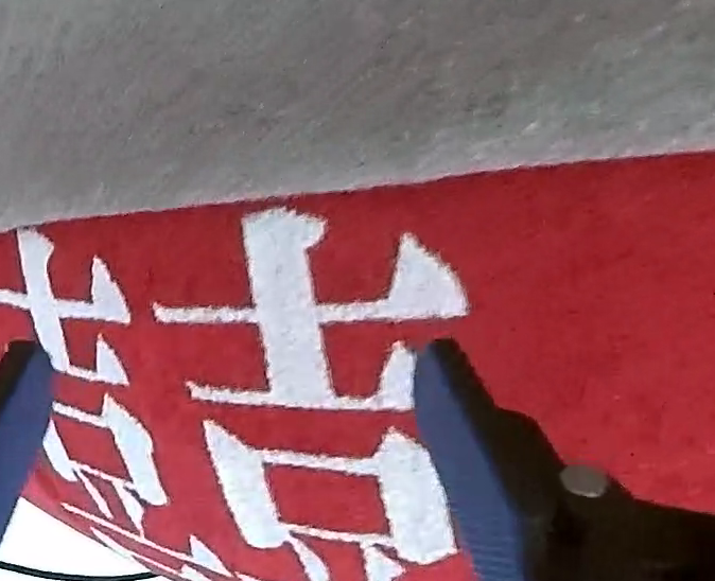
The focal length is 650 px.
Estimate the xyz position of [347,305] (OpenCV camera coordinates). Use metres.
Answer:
(-0.003, 0.004, 0.174)

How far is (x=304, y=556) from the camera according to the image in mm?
216

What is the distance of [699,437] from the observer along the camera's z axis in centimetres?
14.2

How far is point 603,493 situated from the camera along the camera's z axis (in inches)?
3.29

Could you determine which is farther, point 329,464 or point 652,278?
point 329,464

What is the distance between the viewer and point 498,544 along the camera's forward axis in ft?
0.277

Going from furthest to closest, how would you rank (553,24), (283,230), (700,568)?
(283,230) → (553,24) → (700,568)

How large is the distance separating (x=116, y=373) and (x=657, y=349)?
0.182 m

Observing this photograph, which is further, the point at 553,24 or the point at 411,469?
the point at 411,469

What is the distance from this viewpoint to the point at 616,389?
0.488ft

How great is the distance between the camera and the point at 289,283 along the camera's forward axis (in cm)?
18.0

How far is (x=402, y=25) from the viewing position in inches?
4.88

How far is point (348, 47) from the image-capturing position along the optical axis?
13.1 centimetres

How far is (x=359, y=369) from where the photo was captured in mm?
179

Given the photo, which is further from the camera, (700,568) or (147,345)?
(147,345)

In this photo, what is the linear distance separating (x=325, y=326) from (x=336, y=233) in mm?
27

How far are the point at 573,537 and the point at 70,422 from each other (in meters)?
0.234

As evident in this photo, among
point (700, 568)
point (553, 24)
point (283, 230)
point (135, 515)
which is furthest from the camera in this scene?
point (135, 515)

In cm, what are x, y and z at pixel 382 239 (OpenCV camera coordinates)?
(0.6, -1.3, 16.4)

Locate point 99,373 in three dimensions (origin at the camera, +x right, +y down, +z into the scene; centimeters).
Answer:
(-9.7, 3.4, 23.5)

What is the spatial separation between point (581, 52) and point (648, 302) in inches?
2.36

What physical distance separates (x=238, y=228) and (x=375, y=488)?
88 mm

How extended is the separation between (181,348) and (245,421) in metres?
0.032
